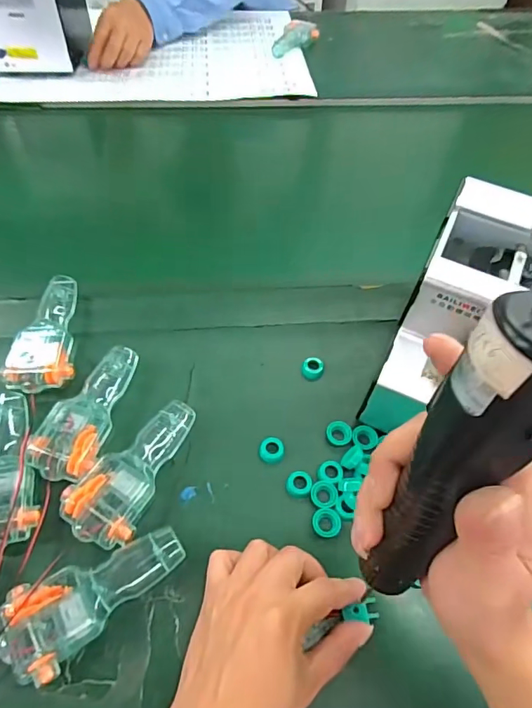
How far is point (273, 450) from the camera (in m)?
0.40
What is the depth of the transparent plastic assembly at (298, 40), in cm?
84.8
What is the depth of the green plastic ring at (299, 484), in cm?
38.7
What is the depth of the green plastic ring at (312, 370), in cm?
44.9
